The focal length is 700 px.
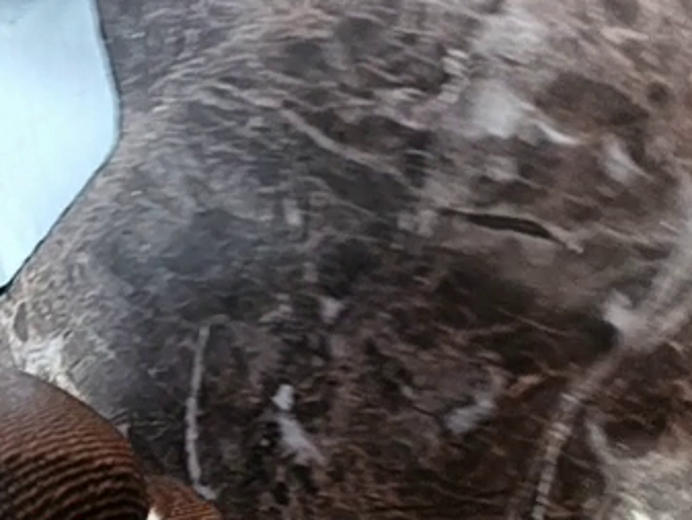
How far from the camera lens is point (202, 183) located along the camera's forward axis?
16.9cm

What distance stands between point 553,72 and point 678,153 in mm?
24

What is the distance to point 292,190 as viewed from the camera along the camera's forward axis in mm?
148

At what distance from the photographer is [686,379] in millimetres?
94

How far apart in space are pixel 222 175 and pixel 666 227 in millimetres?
103

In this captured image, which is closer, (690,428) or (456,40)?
(690,428)

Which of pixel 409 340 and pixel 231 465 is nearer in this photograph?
pixel 409 340

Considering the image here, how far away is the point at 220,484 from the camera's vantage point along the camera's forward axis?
16.8 centimetres

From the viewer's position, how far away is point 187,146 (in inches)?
6.82

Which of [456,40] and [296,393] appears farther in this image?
[296,393]

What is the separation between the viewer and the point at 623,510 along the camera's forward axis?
3.94 inches

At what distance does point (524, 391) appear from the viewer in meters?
0.112

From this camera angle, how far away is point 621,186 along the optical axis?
0.328 feet

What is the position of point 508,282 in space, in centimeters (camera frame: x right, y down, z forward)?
(2.7, 0.4, 11.4)

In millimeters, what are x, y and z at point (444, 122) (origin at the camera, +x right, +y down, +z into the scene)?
(17, -24, 121)

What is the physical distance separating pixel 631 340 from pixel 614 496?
24 mm

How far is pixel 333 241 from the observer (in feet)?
0.460

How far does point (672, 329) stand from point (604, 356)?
1.2 centimetres

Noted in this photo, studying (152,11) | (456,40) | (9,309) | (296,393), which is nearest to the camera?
(456,40)

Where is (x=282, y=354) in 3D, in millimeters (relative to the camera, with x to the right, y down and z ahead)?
(-14, 20, 151)

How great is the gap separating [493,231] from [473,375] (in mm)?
25

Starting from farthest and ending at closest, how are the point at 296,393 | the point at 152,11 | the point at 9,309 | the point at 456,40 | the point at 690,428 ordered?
the point at 9,309
the point at 152,11
the point at 296,393
the point at 456,40
the point at 690,428
